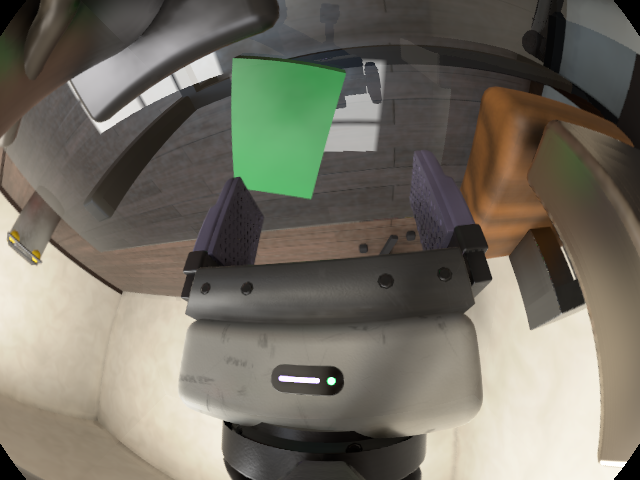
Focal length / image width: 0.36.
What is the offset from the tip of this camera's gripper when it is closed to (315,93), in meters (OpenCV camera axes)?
(-0.008, -0.074, 0.013)

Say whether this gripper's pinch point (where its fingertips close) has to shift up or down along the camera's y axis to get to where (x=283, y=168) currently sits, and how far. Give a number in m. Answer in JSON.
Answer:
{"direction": "up", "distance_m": 0.035}

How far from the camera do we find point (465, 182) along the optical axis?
19.2 cm

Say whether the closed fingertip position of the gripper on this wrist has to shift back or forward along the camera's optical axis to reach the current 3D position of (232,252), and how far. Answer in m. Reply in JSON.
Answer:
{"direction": "back", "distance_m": 0.019}

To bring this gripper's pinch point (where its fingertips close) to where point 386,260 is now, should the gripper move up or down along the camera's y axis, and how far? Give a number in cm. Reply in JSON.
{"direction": "down", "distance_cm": 3.7}

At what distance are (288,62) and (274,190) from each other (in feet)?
0.41

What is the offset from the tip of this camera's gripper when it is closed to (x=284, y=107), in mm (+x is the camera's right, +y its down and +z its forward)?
(-32, -69, 23)

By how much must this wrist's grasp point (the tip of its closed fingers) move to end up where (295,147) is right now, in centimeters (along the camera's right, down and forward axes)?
(-2.6, -4.7, 5.3)

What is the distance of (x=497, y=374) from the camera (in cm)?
108.2

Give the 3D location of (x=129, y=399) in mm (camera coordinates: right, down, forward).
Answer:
(-3197, 2676, 2190)

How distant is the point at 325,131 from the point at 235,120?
0.07 meters

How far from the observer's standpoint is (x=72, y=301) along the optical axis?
2276 mm

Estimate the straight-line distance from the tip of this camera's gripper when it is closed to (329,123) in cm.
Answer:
6.9

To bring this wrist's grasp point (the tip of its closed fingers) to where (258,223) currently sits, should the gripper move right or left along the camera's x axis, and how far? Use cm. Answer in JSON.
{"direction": "left", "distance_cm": 4.4}

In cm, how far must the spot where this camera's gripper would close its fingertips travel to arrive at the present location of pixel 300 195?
10.4

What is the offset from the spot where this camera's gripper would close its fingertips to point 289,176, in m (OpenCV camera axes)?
(-0.034, -0.029, 0.080)

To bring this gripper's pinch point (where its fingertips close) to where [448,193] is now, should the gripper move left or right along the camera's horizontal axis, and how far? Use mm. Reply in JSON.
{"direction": "right", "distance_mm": 48}

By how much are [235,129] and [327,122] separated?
7.6 centimetres

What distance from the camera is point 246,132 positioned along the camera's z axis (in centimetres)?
16.8

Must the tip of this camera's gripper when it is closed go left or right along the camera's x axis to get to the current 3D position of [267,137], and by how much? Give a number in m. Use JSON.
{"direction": "left", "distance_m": 0.048}
